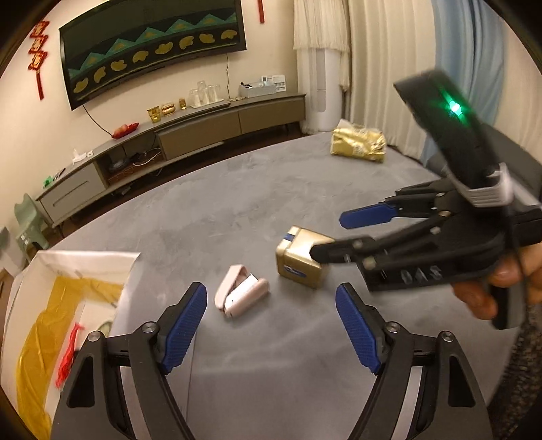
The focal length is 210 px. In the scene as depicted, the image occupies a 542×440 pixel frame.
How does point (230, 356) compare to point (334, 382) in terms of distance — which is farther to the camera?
point (230, 356)

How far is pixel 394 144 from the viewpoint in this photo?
1447mm

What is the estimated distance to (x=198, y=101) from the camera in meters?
1.271

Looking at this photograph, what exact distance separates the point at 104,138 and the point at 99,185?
42.9cm

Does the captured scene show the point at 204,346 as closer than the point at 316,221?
Yes

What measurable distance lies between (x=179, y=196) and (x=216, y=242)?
172 millimetres

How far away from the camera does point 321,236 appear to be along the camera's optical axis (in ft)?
0.738

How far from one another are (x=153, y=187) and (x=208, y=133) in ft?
1.827

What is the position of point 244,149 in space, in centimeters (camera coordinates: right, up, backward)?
(-21.2, 62.7, -153.8)

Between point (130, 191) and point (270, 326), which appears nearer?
point (270, 326)

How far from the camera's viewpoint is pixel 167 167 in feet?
4.893

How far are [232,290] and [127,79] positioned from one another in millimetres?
1649

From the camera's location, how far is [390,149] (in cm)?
49.3

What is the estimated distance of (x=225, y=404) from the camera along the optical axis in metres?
0.144

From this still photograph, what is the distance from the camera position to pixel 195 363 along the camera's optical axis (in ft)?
0.575

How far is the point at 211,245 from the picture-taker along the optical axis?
11.54 inches

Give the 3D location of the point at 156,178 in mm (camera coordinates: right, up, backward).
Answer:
(-888, 397, -1412)
